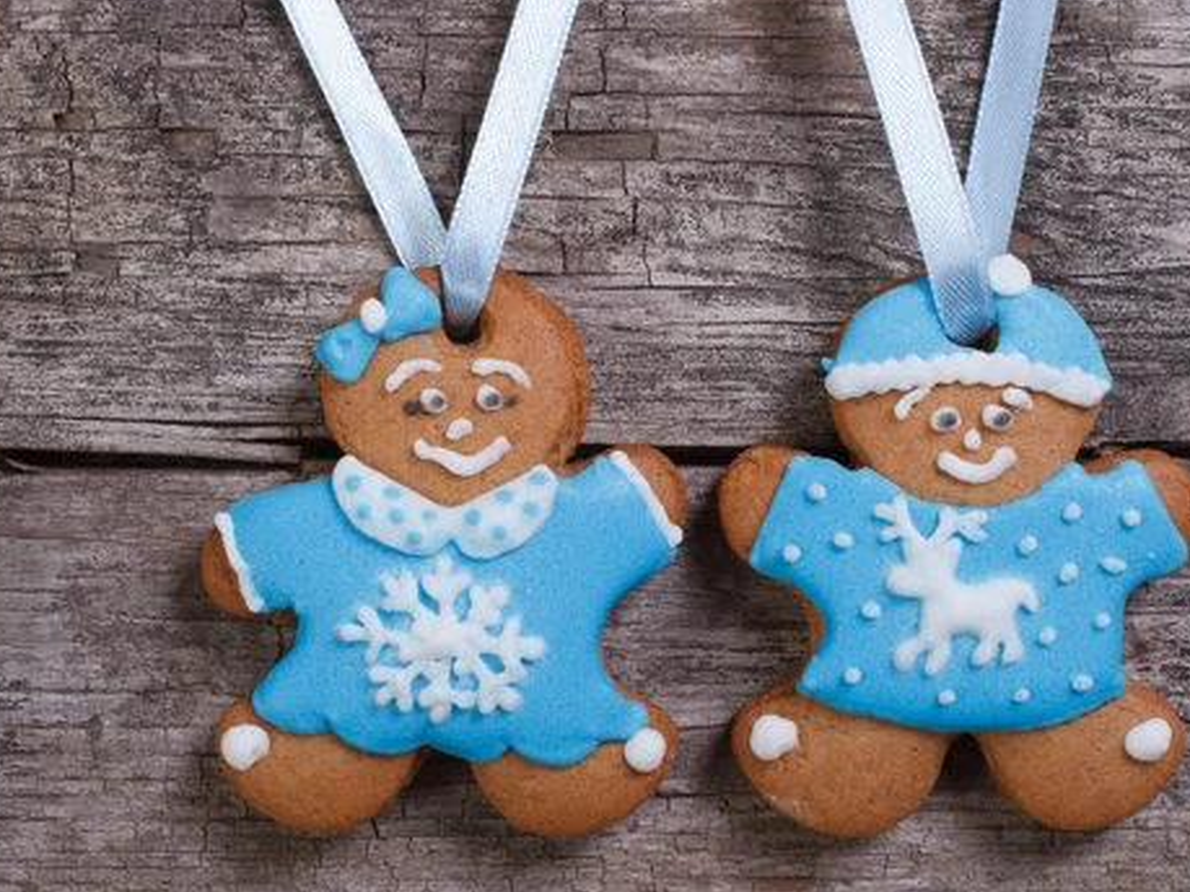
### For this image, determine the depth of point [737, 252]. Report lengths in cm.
about 41.9cm

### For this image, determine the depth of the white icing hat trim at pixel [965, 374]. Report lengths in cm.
about 39.4cm

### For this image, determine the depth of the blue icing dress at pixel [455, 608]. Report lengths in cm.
about 39.2cm

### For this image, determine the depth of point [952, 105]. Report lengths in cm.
about 42.0cm

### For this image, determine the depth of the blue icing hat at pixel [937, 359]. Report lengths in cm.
about 39.4cm

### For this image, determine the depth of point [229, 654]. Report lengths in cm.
about 41.9cm

